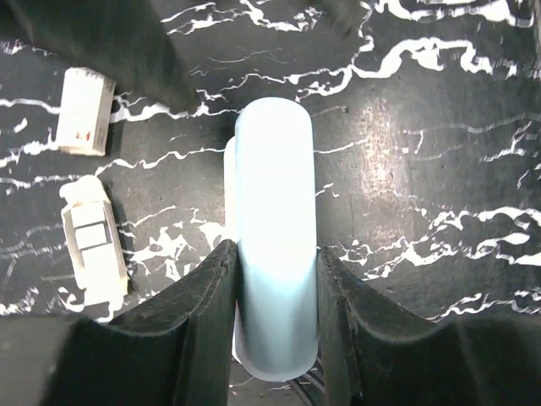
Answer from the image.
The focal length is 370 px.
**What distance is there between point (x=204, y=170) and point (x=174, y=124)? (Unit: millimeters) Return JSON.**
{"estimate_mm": 40}

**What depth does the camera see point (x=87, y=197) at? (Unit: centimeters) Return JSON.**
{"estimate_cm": 25.0}

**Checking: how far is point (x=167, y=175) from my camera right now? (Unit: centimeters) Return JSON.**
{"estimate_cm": 26.0}

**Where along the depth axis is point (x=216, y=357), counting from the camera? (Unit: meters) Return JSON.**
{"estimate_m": 0.096}

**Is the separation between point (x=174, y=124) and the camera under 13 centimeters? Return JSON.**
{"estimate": false}

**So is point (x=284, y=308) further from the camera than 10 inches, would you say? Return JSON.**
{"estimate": false}

